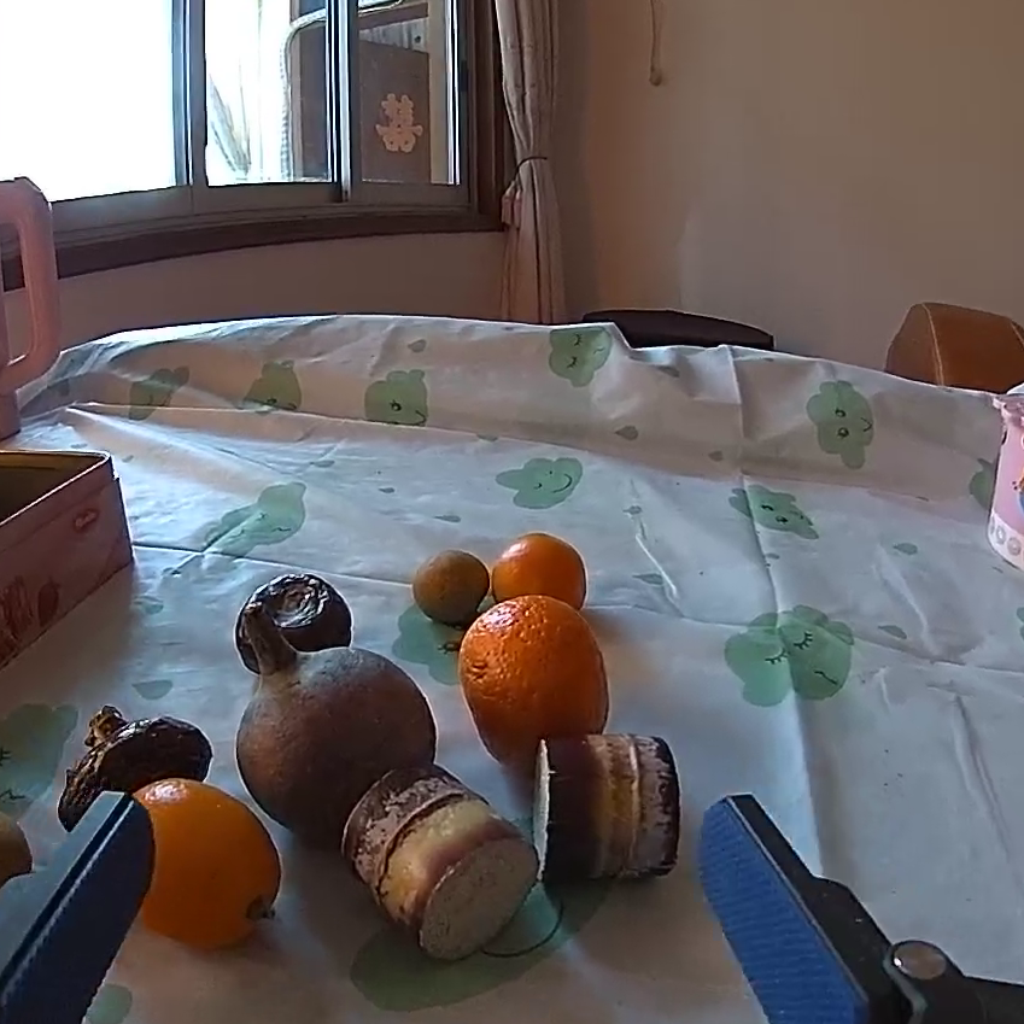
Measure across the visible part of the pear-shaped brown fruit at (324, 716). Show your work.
True size ~ 4.4 cm
Edge pixels: (281, 824), (353, 648)
Size in pixels = sqrt((353 - 281)**2 + (824 - 648)**2) = 190 px
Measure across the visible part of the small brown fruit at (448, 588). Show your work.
True size ~ 2.6 cm
Edge pixels: (432, 619), (467, 554)
Size in pixels = sqrt((467 - 432)**2 + (619 - 554)**2) = 74 px
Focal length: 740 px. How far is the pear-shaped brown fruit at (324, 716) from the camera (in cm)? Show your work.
Distance = focal length * true size / size in pixels = 740 * 4.4 / 190 = 17.1 cm
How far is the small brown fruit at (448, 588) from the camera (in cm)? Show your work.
Distance = focal length * true size / size in pixels = 740 * 2.6 / 74 = 26.0 cm
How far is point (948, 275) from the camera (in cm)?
173.8
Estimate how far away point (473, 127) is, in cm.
206.4
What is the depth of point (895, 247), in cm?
180.9
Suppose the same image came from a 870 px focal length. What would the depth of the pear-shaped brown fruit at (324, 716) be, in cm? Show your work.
Distance = focal length * true size / size in pixels = 870 * 4.4 / 190 = 20.1 cm
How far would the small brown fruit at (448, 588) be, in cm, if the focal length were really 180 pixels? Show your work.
Distance = focal length * true size / size in pixels = 180 * 2.6 / 74 = 6.3 cm
